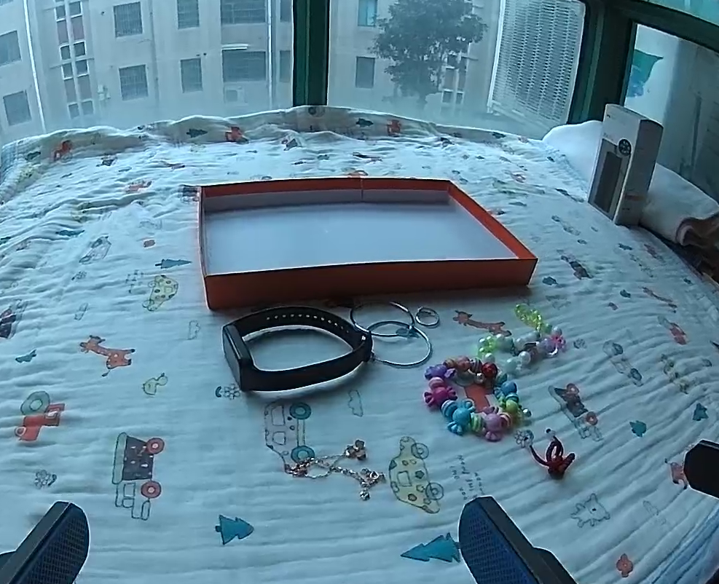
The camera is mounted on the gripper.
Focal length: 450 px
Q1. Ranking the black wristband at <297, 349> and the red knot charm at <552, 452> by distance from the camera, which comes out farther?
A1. black wristband

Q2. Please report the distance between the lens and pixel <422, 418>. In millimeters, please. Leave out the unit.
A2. 265

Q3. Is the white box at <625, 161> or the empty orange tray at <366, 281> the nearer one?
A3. empty orange tray

